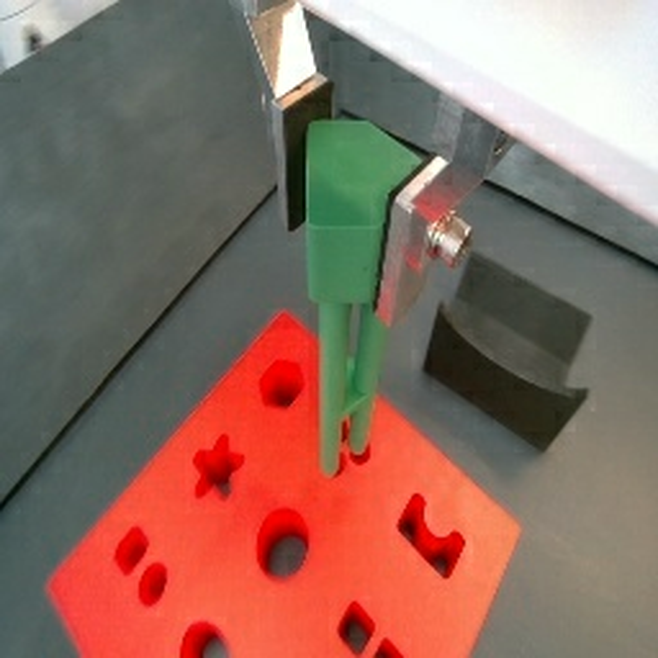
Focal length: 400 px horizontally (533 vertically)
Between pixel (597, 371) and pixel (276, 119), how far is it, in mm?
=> The Euclidean distance from pixel (276, 119) to pixel (597, 371) measures 386 mm.
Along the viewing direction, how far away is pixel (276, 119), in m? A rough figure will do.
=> Looking through the camera, pixel (276, 119) is about 0.13 m away.
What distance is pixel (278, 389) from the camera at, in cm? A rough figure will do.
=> Pixel (278, 389) has a depth from the camera of 36 cm.
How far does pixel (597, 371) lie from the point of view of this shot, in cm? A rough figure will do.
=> The distance from the camera to pixel (597, 371) is 38 cm.
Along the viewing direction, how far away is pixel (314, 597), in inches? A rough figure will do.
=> In camera coordinates, pixel (314, 597) has a depth of 10 in.
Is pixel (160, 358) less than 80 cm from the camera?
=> yes
